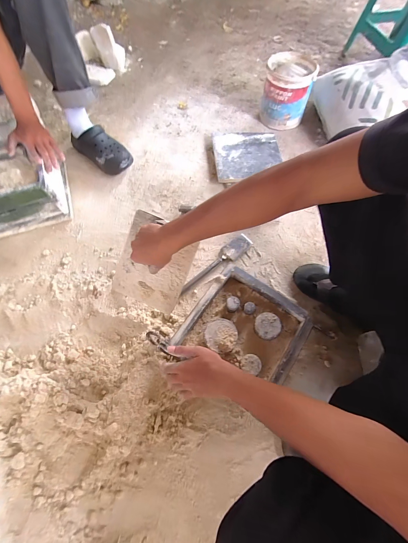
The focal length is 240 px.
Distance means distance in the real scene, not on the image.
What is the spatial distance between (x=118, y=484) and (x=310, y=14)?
236.8cm

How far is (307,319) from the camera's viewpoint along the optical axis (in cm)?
53.8

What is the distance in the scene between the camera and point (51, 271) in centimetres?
70.9

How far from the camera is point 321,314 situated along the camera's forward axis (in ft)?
2.175

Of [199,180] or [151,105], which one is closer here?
[199,180]

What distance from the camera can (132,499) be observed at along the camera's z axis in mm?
522

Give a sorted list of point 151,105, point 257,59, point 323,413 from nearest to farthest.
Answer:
point 323,413
point 151,105
point 257,59

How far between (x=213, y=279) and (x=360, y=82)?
84.4 centimetres

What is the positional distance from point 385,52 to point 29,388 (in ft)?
7.432

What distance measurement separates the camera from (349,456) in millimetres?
237

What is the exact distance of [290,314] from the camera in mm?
564

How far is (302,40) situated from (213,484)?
201.7cm

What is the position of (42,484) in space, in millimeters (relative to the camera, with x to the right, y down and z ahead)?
(-330, 439, 526)

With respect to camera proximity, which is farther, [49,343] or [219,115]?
[219,115]

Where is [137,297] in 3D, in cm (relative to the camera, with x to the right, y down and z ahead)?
(-15.8, 6.1, 59.9)

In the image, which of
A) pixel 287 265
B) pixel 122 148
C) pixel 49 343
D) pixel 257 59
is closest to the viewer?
pixel 49 343

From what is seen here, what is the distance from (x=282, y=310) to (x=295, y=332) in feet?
0.189

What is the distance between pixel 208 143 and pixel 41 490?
3.559 feet

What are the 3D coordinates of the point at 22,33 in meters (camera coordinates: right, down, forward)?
(-0.423, -0.560, 0.578)

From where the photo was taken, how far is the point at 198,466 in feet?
1.772

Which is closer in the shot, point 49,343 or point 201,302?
point 201,302

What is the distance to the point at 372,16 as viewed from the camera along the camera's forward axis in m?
1.173

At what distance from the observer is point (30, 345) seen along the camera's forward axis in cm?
64.7
